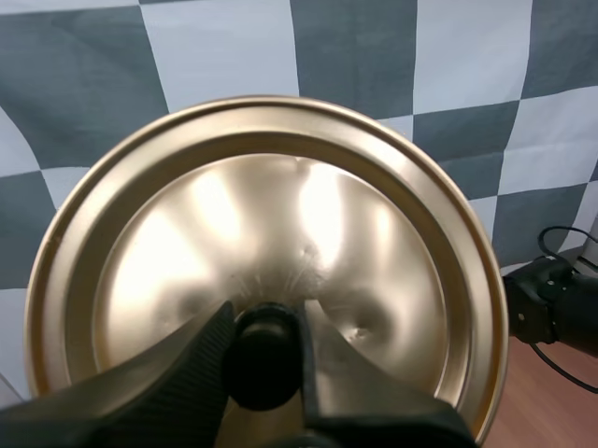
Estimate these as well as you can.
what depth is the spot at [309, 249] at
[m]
Approx. 0.151 m.
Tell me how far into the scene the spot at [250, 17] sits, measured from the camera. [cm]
Approx. 40.1 cm.
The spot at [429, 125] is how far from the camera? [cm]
Approx. 51.3 cm.
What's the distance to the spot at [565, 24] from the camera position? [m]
Approx. 0.477 m.
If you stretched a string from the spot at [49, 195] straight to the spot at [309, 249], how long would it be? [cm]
Approx. 41.0 cm.
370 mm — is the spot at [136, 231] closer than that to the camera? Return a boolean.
True
